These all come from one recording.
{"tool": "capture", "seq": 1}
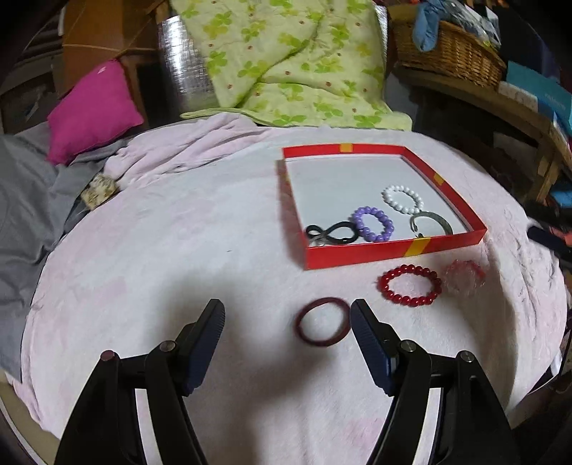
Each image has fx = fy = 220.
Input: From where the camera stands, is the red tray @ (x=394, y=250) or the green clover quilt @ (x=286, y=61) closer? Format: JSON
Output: {"result": "red tray"}
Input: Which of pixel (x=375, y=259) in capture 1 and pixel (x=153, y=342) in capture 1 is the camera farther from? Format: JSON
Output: {"result": "pixel (x=375, y=259) in capture 1"}
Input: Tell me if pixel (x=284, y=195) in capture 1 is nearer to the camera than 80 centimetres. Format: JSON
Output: {"result": true}
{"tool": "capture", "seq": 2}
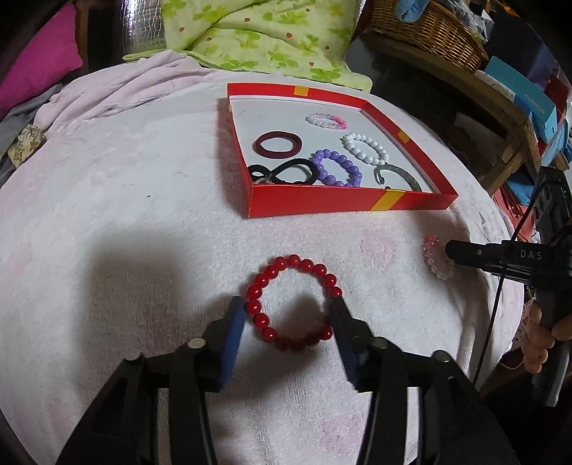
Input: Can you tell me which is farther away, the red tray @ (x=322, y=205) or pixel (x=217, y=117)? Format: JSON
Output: {"result": "pixel (x=217, y=117)"}
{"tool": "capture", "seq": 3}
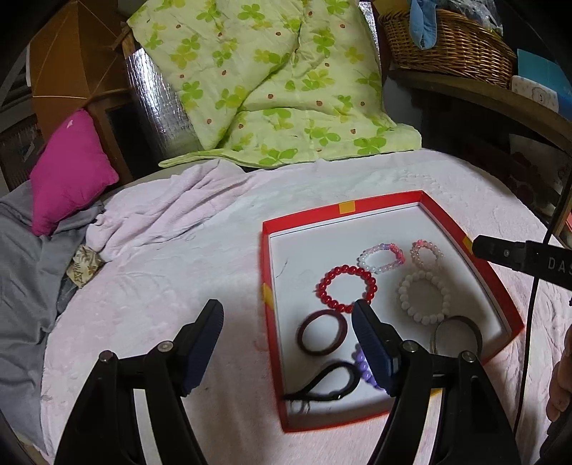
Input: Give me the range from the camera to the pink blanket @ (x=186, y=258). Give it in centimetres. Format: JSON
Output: {"result_cm": 34.7}
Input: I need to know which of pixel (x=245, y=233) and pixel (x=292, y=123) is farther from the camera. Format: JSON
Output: {"result": "pixel (x=292, y=123)"}
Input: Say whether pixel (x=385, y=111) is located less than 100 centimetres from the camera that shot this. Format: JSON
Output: {"result": true}
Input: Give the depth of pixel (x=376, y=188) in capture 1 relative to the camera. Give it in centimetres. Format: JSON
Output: {"result_cm": 31.1}
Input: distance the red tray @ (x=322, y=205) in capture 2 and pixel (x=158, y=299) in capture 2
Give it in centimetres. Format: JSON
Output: {"result_cm": 13.5}
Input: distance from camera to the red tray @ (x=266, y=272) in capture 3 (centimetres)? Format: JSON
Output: {"result_cm": 25.0}
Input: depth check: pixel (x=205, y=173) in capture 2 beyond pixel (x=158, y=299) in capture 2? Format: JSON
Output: {"result": true}
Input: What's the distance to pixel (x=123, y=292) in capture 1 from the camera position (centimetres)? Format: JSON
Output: {"result_cm": 21.3}
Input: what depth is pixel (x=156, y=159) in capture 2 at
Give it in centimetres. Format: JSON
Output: {"result_cm": 18.7}
